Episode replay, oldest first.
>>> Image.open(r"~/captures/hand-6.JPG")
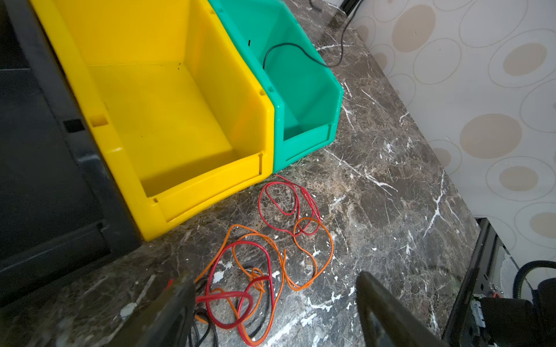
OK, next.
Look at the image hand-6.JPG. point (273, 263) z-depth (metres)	0.199
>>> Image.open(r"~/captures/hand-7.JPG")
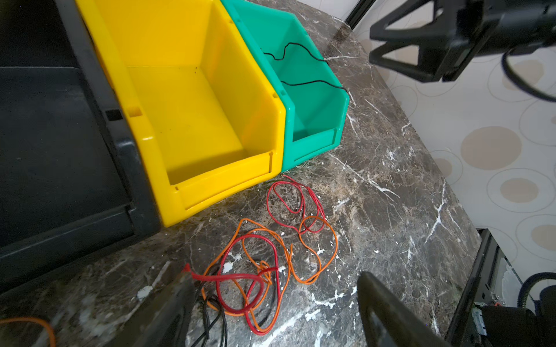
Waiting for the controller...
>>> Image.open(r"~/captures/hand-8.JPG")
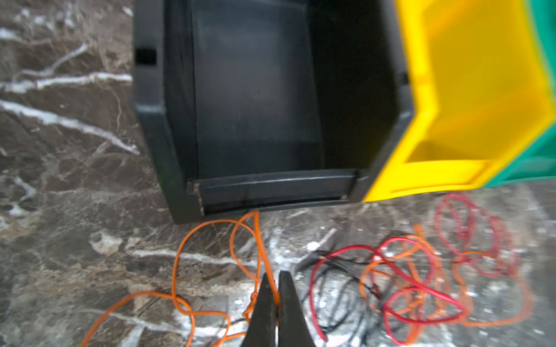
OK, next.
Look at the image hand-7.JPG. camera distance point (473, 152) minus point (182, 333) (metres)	0.436
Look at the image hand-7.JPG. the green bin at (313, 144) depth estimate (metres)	0.244
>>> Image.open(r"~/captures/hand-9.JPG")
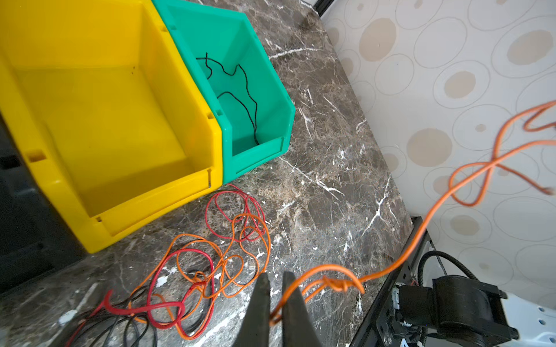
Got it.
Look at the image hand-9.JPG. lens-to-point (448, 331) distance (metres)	0.303
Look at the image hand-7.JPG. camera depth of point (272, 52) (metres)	0.296
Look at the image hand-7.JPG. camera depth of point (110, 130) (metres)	0.103
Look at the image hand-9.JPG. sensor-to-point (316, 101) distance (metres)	0.455
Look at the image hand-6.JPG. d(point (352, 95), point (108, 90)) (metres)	0.413
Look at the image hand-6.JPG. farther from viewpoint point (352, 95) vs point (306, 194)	point (352, 95)
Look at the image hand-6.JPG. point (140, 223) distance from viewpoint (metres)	0.123
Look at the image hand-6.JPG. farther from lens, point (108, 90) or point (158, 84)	point (158, 84)
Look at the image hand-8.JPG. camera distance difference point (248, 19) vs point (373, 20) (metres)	0.058
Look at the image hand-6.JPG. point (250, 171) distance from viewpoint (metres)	0.183
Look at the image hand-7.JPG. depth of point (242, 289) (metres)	0.178
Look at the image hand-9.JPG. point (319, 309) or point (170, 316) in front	point (170, 316)
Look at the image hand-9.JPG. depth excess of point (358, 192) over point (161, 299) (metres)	0.257
